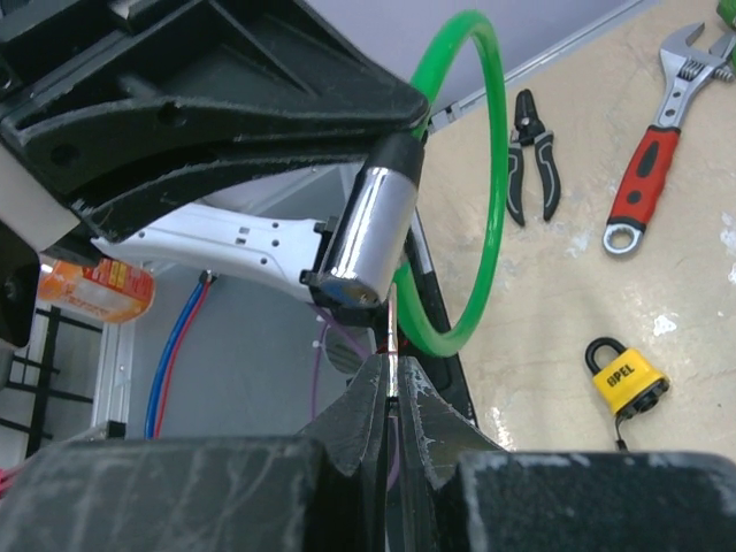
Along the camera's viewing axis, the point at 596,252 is 45 cm out.
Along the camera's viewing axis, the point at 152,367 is 74 cm out.
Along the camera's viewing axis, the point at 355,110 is 16 cm out.
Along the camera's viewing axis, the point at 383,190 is 15 cm out.
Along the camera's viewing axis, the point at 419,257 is 56 cm out.
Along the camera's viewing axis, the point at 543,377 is 43 cm out.
